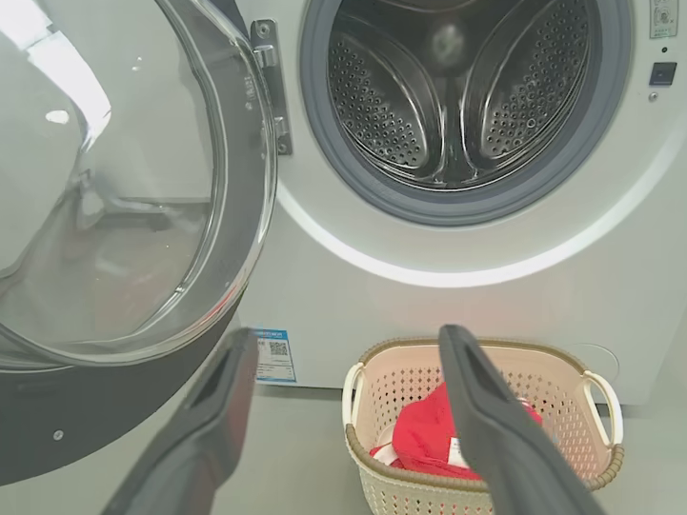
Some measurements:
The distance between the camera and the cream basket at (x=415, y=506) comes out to 0.493 m.
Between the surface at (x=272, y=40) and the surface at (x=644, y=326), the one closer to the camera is the surface at (x=272, y=40).
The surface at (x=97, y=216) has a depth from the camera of 0.350 m.
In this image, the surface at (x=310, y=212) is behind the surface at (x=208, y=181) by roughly 0.199 m.
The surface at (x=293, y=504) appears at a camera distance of 0.556 m.
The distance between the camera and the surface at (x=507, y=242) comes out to 0.596 m.
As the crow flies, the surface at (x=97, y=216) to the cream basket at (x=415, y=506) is 0.429 m.
